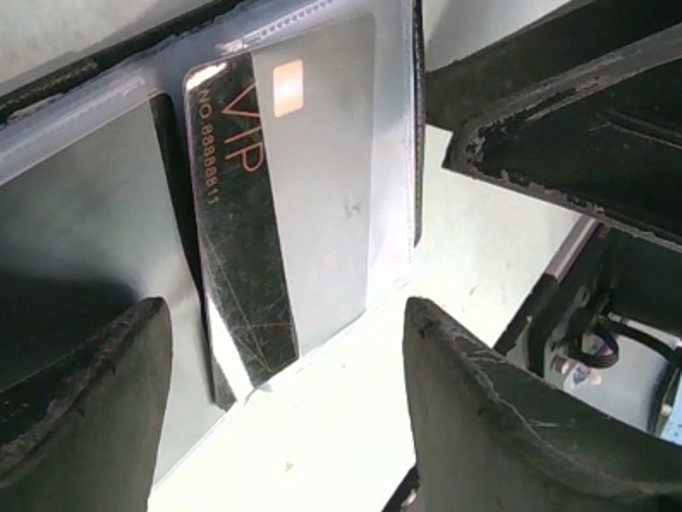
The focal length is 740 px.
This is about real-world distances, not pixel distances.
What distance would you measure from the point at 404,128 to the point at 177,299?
81 mm

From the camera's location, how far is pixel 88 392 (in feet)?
0.31

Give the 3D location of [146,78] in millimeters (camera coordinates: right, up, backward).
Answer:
(-35, 32, -130)

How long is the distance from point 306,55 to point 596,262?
31.4 cm

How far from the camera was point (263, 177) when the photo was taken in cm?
15.8

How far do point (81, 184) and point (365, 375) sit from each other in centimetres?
15.4

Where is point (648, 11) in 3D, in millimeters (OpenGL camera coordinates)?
(91, 73, -222)

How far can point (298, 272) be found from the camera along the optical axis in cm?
18.1

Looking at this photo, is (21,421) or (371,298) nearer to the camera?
(21,421)

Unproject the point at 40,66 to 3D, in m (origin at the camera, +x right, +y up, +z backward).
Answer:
(-0.051, 0.032, -0.121)

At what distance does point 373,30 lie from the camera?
17.3 centimetres

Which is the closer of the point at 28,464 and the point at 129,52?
the point at 28,464

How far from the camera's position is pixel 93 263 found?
0.437ft

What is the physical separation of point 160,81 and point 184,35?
14mm

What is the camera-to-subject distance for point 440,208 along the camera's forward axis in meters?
0.27

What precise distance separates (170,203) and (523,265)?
0.25 meters

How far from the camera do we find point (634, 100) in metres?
0.17

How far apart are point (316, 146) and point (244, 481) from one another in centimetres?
10.7

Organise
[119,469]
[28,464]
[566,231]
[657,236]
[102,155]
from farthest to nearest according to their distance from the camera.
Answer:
[566,231]
[657,236]
[102,155]
[119,469]
[28,464]

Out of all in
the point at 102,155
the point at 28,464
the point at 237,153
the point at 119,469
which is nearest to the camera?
the point at 28,464

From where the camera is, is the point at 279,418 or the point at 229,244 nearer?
the point at 229,244

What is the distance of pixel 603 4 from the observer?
220 mm

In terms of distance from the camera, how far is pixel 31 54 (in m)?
0.12
